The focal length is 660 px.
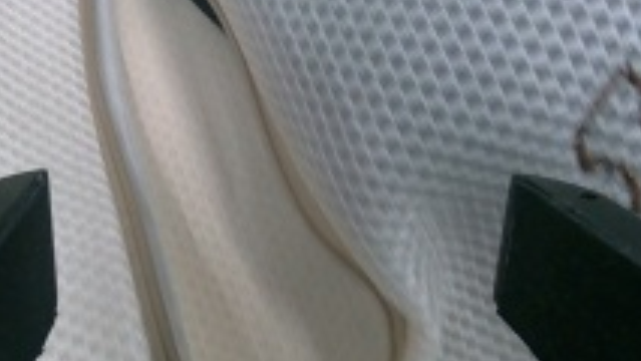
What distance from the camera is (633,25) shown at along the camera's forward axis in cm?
13.5

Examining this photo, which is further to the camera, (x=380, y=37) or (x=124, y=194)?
(x=124, y=194)

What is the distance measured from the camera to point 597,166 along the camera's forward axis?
0.119 meters

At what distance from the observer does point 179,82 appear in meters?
0.182

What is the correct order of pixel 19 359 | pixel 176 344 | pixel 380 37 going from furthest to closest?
pixel 176 344 > pixel 380 37 > pixel 19 359

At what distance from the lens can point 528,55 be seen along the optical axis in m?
0.135

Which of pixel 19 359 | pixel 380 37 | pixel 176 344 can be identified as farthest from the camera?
pixel 176 344

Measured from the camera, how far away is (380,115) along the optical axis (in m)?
0.126

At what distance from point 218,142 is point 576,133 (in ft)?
0.313

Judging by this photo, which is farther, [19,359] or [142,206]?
[142,206]

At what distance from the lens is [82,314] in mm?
162

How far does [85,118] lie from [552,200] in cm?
12.7

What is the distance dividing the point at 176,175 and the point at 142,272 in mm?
28

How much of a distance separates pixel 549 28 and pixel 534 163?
0.032 meters

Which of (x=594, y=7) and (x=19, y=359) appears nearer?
(x=19, y=359)

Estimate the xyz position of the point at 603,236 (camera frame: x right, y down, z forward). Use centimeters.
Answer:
(3.4, 0.7, 8.7)

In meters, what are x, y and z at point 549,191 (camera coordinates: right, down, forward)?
(0.032, 0.001, 0.098)

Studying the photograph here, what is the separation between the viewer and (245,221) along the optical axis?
177 mm

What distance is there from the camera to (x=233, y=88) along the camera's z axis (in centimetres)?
18.0

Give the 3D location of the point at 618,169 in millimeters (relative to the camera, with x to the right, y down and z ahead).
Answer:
(49, -2, 119)

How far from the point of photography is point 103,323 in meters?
0.163

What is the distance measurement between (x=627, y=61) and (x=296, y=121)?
6.4 cm
